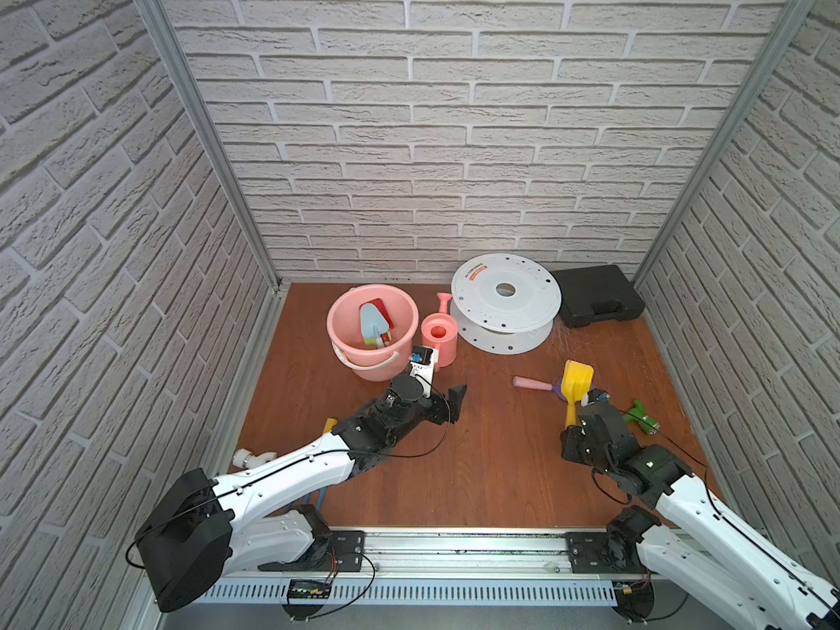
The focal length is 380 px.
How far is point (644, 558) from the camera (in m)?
0.63
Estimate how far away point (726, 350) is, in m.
0.88
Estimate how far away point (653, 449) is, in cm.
58.6
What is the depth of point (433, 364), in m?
0.70
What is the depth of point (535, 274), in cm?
111.9
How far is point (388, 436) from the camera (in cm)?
61.1
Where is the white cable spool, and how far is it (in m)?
(501, 304), 1.042 m
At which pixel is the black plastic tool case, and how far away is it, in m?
(592, 293), 1.110 m
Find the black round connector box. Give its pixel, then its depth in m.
(639, 596), 0.740 m
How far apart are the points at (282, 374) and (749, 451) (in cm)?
111.5
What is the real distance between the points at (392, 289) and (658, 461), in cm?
65.7
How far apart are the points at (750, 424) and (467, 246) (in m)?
0.81
